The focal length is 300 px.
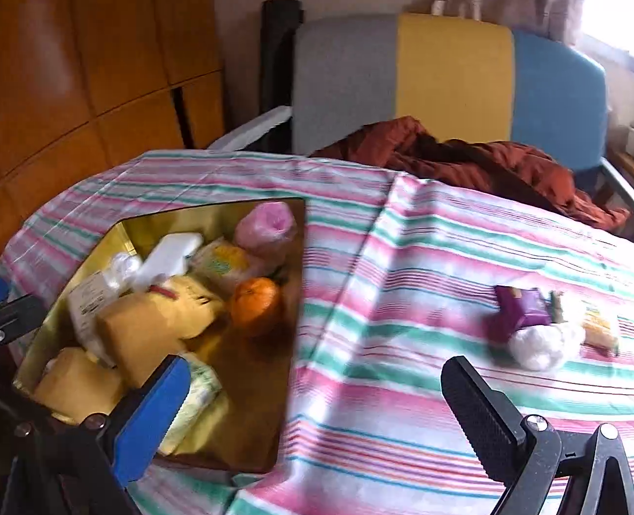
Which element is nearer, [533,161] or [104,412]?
[104,412]

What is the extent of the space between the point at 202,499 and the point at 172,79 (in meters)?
1.345

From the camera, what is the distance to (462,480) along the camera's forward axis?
14.3 centimetres

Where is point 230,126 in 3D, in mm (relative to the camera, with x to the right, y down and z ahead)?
(-450, -685, 1430)

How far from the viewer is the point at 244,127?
84.7cm

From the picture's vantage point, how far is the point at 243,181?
500mm

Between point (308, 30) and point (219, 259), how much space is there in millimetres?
983

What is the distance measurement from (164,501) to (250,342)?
15.6 cm

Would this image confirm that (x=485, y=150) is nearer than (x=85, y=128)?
Yes

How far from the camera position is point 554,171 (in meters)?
0.445

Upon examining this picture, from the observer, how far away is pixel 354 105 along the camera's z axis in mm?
919

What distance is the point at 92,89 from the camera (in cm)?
67.5

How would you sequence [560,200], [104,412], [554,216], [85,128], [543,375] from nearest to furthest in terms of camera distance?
[104,412]
[543,375]
[554,216]
[560,200]
[85,128]

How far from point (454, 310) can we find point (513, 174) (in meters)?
0.372

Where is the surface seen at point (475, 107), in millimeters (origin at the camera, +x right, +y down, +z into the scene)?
(487, -466, 753)

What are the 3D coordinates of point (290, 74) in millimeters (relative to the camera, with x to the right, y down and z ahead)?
(-102, -711, 1017)

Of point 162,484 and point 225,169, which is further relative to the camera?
point 225,169

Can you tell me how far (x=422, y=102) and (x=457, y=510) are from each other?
0.981 m

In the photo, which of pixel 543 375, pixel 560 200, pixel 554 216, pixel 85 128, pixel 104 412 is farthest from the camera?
pixel 85 128

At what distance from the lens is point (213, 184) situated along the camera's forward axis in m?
0.509

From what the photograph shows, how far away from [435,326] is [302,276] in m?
0.124

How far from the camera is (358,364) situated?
23.3cm

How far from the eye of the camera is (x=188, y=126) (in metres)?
1.134
